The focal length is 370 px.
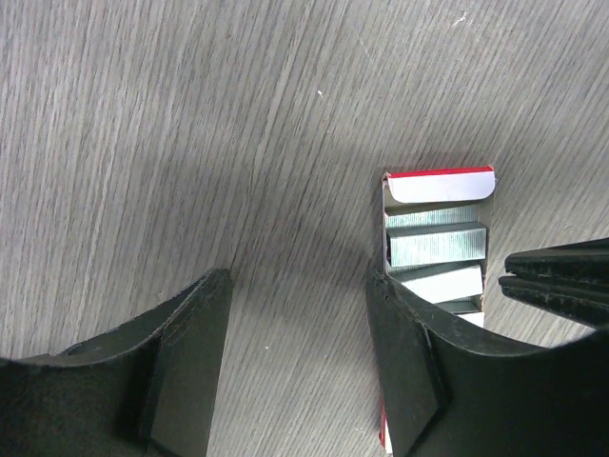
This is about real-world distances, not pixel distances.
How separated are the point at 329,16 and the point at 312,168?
5.1 cm

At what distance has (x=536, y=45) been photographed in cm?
12.7

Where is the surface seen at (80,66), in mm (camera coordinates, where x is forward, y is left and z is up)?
(129, 78, 57)

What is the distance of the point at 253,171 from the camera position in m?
0.140

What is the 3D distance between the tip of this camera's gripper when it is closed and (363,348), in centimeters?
4.6

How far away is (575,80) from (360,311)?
0.381 ft

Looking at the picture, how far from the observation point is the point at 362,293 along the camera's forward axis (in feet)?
0.508

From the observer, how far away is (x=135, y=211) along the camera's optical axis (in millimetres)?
144

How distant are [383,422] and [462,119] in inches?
5.39

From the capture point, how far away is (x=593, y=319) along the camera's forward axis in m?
0.095

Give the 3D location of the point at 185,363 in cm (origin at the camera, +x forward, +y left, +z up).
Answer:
(9.2, 3.0, -3.3)

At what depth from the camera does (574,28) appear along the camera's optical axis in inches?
4.94

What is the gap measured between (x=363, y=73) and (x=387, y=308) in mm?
80

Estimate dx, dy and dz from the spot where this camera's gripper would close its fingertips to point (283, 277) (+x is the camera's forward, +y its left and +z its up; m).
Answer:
(0.003, 0.006, -0.001)

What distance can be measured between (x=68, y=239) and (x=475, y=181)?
156 mm

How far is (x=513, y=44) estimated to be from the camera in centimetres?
12.7

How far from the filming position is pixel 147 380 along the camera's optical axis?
0.230 feet

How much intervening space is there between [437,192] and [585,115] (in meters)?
0.063

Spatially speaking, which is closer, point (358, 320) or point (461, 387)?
point (461, 387)

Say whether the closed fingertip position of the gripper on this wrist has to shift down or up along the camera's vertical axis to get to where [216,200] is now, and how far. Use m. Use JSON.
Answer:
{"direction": "up", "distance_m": 0.030}

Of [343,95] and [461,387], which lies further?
[343,95]

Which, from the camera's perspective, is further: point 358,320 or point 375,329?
point 358,320

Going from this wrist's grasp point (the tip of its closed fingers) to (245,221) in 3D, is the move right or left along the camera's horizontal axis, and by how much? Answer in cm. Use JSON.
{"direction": "left", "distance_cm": 2.0}

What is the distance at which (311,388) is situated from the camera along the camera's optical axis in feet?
0.555

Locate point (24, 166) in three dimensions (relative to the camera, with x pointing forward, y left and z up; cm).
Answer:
(13.9, 10.6, 2.4)
